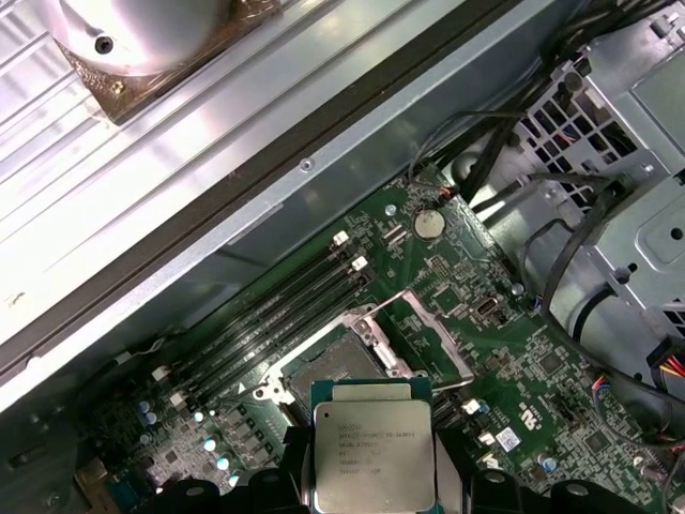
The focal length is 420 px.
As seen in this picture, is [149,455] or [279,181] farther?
[149,455]

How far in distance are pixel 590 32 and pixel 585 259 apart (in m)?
0.15

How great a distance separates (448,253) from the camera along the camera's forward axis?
0.29 metres

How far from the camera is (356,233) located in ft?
0.96

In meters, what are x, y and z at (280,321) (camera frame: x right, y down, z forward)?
(-0.042, 0.040, 0.288)

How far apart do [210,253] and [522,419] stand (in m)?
0.24

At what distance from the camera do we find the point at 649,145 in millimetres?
209

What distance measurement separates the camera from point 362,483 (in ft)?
0.46

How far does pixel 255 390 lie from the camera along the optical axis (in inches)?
11.23

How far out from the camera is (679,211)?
204 mm

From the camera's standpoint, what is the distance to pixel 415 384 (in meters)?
0.15

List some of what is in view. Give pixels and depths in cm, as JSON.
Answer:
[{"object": "open cpu cover", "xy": [429, 336], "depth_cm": 28.5}]

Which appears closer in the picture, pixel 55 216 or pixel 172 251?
pixel 172 251

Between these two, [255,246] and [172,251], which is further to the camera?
[255,246]

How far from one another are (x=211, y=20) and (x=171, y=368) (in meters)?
0.25

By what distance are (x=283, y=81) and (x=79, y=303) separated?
9.46 inches

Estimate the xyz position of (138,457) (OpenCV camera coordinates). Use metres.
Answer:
(-0.139, 0.133, 0.286)

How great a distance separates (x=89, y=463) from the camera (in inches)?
10.36
